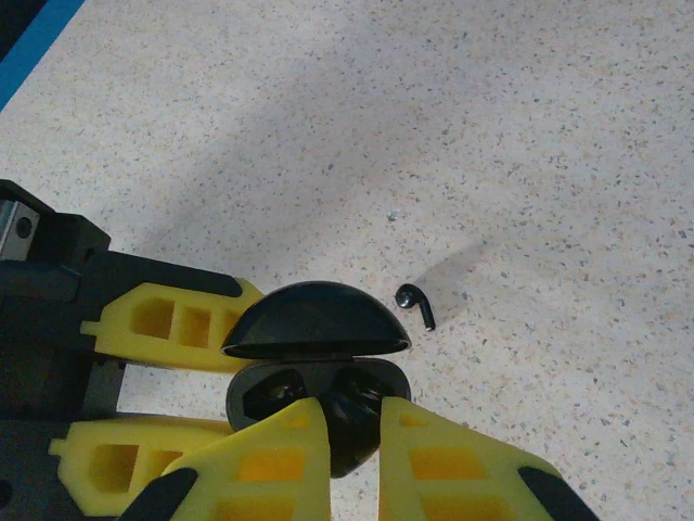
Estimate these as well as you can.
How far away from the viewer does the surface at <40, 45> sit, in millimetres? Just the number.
494
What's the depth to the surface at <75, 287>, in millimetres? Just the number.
103
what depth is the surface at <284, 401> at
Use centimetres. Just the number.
11.3
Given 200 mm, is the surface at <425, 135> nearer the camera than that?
No.
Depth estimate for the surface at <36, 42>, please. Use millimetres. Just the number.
499
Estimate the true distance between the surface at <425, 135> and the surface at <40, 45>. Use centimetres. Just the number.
48.8
